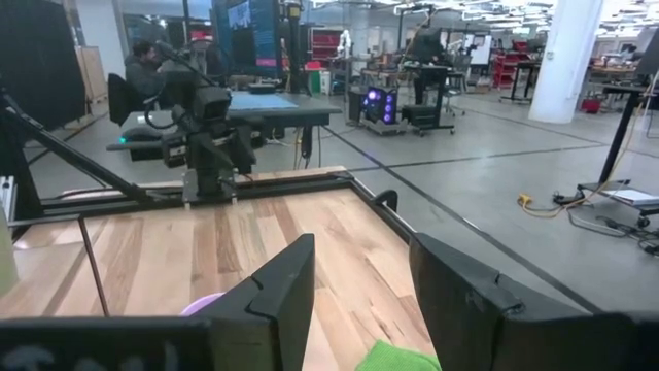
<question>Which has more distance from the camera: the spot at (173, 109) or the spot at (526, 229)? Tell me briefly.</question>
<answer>Farther: the spot at (526, 229)</answer>
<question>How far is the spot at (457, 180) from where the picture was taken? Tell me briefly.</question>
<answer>About 10.9 feet from the camera.</answer>
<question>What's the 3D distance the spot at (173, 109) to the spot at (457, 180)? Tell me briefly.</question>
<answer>Estimated: 10.3 feet.</answer>
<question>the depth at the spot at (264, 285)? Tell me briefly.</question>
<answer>Close to 0.2 feet.</answer>
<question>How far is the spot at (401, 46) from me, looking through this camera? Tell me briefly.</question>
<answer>17.3 feet or so.</answer>
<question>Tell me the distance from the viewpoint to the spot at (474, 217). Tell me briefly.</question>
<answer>It's 8.6 feet away.</answer>
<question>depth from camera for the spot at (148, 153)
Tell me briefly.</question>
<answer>Roughly 3.5 feet from the viewpoint.</answer>
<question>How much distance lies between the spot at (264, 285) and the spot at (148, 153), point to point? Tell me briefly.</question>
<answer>Looks like 3.7 feet.</answer>
